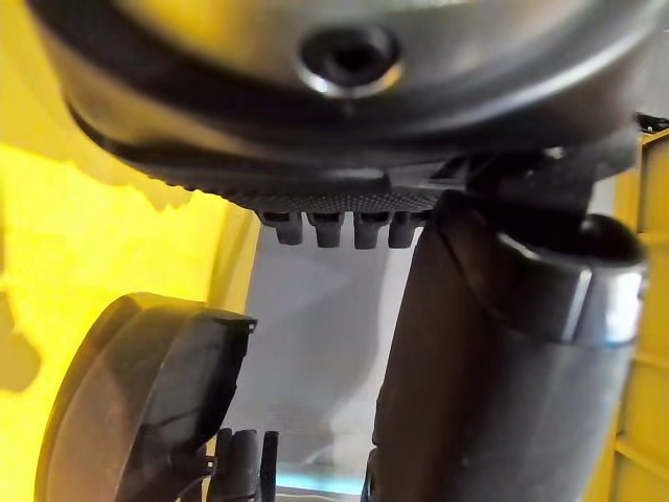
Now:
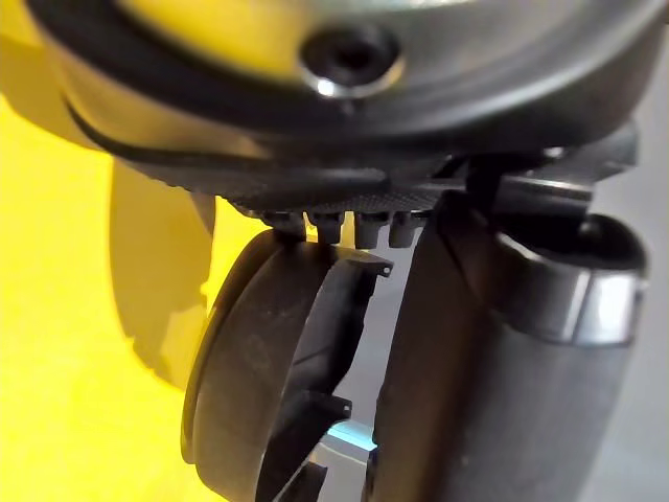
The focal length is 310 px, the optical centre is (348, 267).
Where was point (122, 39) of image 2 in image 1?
on the gripper
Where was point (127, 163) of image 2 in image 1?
on the gripper
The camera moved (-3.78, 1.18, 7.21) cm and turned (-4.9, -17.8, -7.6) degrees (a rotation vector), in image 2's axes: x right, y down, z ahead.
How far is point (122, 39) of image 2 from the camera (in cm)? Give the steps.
Same point in image 1: it moves with the camera, so can't triangulate
Estimated depth: about 4.2 cm
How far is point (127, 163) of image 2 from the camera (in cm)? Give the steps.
Same point in image 1: it moves with the camera, so can't triangulate
Estimated depth: about 6.2 cm
